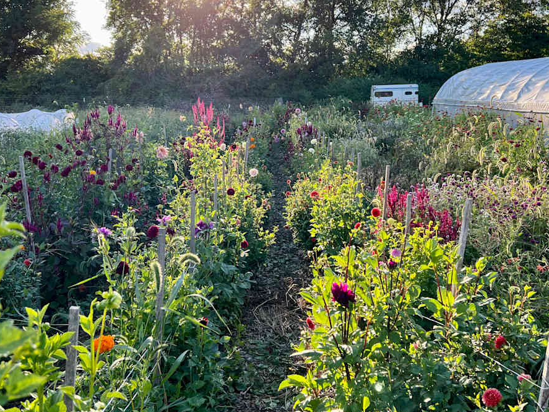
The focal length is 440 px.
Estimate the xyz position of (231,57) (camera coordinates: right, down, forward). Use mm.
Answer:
(-2188, -7664, 22082)

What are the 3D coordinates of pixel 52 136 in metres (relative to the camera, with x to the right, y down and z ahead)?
(-2.78, -0.88, 5.53)

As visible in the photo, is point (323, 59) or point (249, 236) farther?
point (323, 59)

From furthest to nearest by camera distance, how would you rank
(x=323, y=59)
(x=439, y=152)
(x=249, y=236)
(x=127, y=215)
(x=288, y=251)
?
(x=323, y=59), (x=439, y=152), (x=288, y=251), (x=249, y=236), (x=127, y=215)

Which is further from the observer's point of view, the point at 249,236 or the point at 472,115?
the point at 472,115

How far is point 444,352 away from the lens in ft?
5.93

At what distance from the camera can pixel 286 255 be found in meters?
4.77

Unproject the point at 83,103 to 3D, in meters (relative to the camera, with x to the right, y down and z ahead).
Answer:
(-8.10, -4.36, 18.55)

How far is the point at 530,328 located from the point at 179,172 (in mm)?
4148

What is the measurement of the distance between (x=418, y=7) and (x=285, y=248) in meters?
23.7

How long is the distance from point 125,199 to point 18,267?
1237mm

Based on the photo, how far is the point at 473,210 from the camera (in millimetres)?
3691

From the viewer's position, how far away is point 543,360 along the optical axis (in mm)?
2491

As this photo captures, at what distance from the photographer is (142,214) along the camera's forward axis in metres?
4.42

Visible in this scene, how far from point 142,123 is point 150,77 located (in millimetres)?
12461

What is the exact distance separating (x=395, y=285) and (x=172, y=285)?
1.06 meters

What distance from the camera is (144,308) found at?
188 cm

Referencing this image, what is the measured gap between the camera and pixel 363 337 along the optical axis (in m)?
1.91

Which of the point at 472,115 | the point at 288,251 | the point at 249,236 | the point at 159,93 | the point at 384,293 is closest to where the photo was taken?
the point at 384,293

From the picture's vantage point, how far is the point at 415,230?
2.44 m

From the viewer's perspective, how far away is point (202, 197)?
3.59 meters

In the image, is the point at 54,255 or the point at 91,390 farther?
the point at 54,255

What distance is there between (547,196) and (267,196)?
111 inches
